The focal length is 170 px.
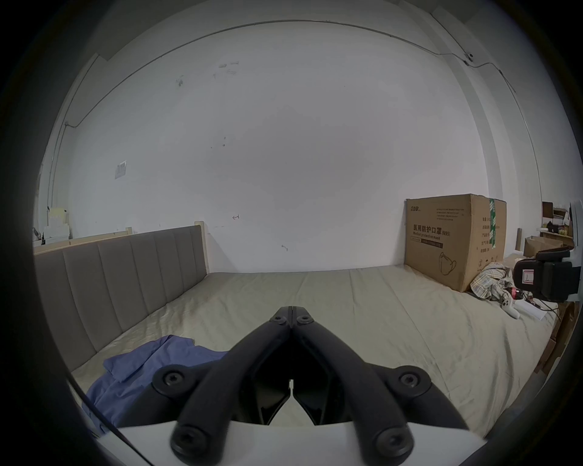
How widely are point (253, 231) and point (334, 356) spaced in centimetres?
112.3

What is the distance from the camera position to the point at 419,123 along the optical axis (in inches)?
39.31

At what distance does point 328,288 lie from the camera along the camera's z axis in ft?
2.762

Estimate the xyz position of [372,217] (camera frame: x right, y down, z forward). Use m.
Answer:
(0.562, -0.116, 1.115)

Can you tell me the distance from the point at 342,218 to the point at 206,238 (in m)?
0.972

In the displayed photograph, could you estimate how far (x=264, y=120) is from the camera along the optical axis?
3.441ft

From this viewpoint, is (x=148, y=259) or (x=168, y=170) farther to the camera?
(x=168, y=170)

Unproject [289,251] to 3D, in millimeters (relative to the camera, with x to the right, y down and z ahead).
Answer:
(-15, 121, 1153)

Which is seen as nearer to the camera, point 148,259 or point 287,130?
point 148,259

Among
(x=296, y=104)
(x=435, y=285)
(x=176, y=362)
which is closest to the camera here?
(x=176, y=362)

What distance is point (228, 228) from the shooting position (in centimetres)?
114.7

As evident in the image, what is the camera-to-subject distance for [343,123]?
1.037 m

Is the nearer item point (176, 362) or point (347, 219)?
point (176, 362)

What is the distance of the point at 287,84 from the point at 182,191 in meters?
1.164

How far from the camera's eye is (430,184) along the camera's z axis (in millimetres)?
1062

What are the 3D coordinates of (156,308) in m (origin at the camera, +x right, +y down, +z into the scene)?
(-0.613, 0.339, 0.574)

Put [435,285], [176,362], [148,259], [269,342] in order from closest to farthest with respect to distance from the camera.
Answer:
[269,342]
[176,362]
[148,259]
[435,285]

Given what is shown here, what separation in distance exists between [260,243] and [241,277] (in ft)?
0.853

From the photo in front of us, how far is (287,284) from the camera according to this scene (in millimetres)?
925

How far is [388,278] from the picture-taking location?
0.889m

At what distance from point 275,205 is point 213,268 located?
25.72 inches

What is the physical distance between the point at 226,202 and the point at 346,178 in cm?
83.8

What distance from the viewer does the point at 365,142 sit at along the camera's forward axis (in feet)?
3.439
